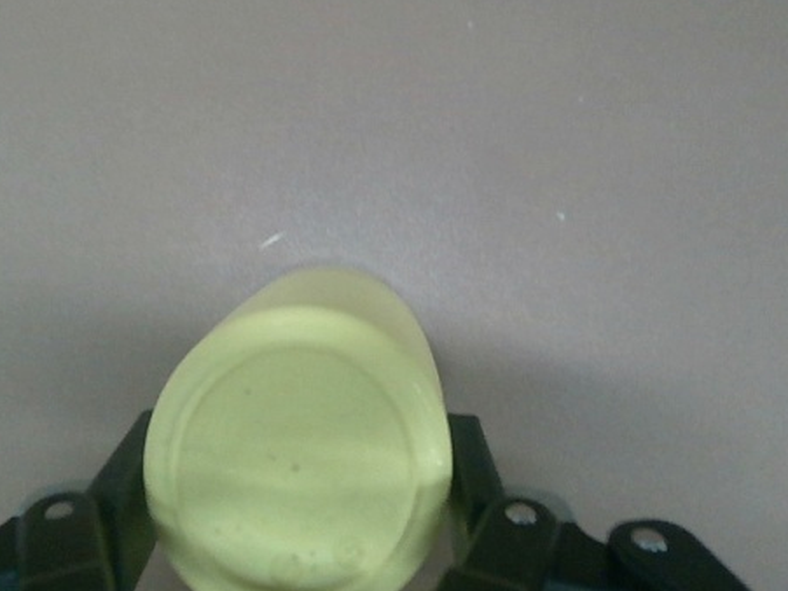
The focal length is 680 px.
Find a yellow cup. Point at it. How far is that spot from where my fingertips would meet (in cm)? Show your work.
Where the fingertips would meet: pixel (314, 448), depth ~ 16.4 cm
Yellow cup: pixel (297, 448), depth ~ 12.4 cm
Forward = object depth - fingertip depth = 12.4 - 16.4 = -4.0 cm
Right of the fingertips ~ 0.0 cm
Down from the fingertips ~ -1.4 cm
Distance = sqrt(forward**2 + right**2 + down**2) = sqrt((-4.0)**2 + 0.0**2 + (-1.4)**2) = 4.2 cm
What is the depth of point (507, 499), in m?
0.119
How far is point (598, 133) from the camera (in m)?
0.219
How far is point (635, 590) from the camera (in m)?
0.100
